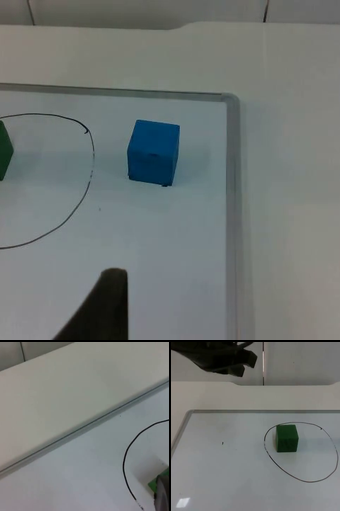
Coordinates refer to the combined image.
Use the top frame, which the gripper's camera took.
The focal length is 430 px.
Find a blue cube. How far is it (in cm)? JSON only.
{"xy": [154, 152], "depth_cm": 44.6}
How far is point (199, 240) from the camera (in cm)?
43.2
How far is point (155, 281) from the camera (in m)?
0.403
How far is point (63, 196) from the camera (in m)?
0.476
